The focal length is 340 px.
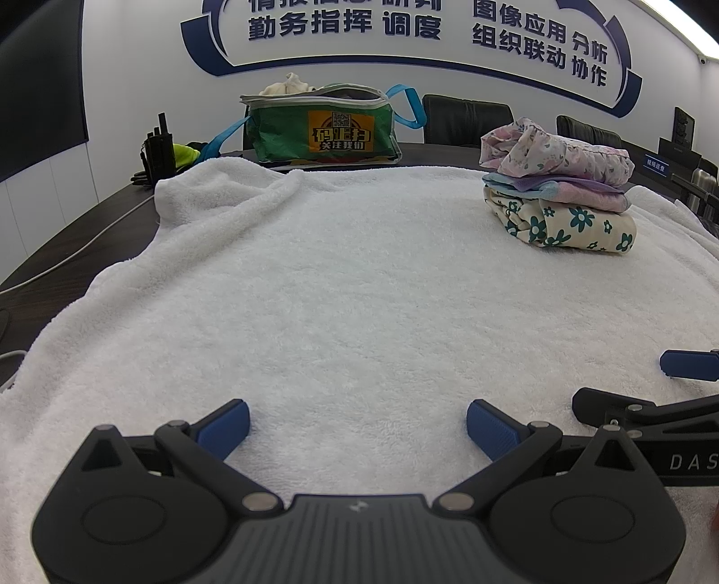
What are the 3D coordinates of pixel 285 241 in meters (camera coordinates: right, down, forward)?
(-0.067, -0.078, 0.297)

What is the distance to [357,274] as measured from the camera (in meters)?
0.248

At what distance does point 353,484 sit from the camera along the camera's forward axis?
122mm

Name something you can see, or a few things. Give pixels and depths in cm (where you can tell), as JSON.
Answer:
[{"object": "dark table", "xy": [67, 238]}, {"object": "white towel", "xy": [359, 292], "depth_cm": 23.0}, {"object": "green bag", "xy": [324, 130], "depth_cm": 53.1}]

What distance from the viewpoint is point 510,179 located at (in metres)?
0.295

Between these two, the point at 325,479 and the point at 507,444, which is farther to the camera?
the point at 325,479

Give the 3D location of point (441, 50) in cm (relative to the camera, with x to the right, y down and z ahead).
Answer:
(62.7, -206.7, 181.4)

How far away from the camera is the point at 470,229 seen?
12.80 inches

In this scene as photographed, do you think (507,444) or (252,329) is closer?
(507,444)

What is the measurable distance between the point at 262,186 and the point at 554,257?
0.358 meters

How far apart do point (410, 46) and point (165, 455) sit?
275.2 centimetres

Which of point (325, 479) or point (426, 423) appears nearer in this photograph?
point (325, 479)

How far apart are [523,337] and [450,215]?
0.211m

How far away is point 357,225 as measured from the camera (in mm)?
325

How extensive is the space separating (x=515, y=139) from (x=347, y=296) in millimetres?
261

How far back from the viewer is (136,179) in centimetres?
59.1

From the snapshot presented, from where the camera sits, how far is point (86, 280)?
26.5cm

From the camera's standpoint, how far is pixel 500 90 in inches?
78.36
